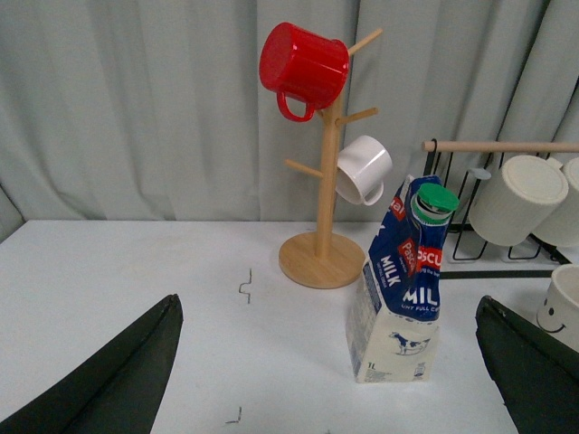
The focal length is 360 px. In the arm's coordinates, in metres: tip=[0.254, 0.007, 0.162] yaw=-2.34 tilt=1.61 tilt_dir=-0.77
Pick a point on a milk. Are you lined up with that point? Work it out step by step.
Milk: pixel (403, 289)
Going straight down, the gripper lands: below the picture
Error right in the picture ≈ 0.091 m
Error up in the picture ≈ 0.159 m
Picture right, in the arm's axes = (cos(yaw), sin(yaw)) = (cos(-2.34), sin(-2.34)) = (-0.696, -0.718)
Picture up, in the arm's axes = (-sin(yaw), cos(yaw)) = (0.718, -0.696)
Move = error right × picture right + error up × picture up = 0.091 × (-0.696, -0.718) + 0.159 × (0.718, -0.696) = (0.051, -0.176) m
New position = tip + move = (0.254, 0.007) + (0.051, -0.176) = (0.305, -0.169) m
Distance to move = √(0.051² + (-0.176)²) = 0.183 m
Lined up (within 0.02 m)? 0.183 ≥ 0.02, so no
